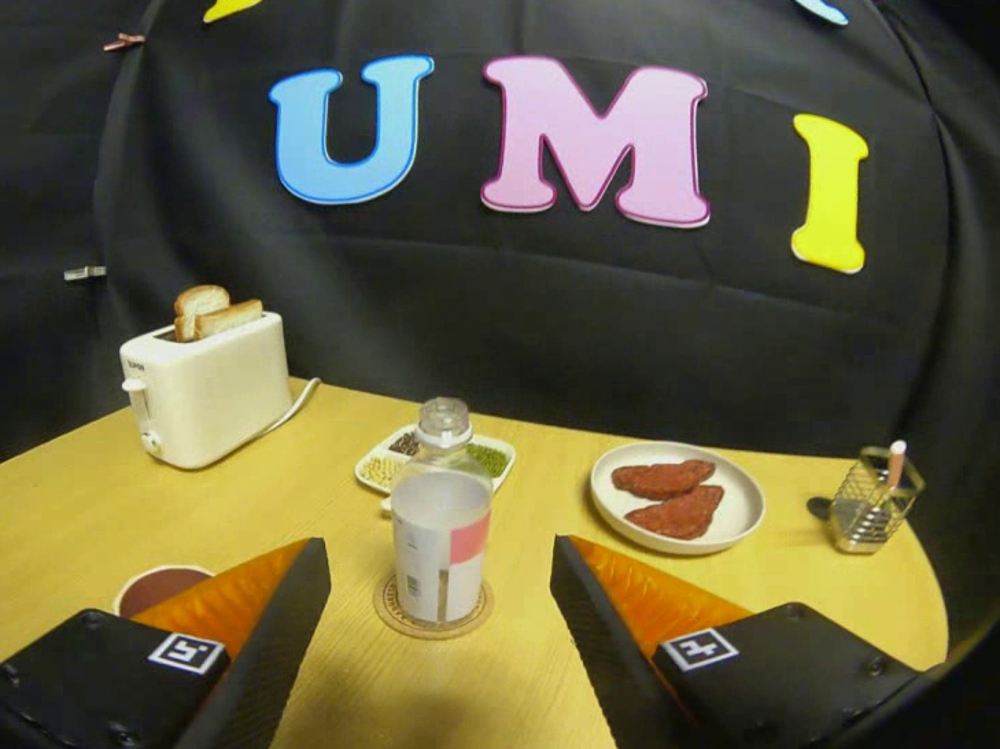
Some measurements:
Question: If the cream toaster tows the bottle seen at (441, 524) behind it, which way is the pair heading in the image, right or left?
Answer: Left.

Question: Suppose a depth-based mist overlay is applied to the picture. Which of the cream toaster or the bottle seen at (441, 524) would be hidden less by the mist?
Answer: The bottle.

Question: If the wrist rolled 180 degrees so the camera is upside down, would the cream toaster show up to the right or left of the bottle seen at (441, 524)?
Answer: Right.

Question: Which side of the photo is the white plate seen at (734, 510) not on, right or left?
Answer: Left.

